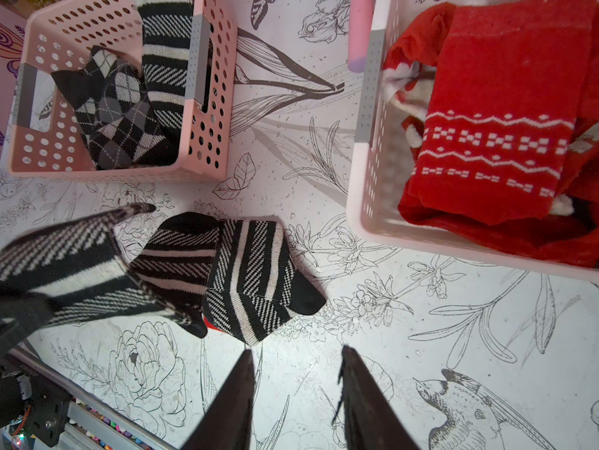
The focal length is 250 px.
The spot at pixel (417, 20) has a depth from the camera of 0.190 m.
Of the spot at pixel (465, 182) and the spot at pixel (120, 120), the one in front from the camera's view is the spot at pixel (465, 182).
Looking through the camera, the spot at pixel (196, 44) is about 0.236 m away.
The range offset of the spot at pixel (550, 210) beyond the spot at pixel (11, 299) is 0.035 m.
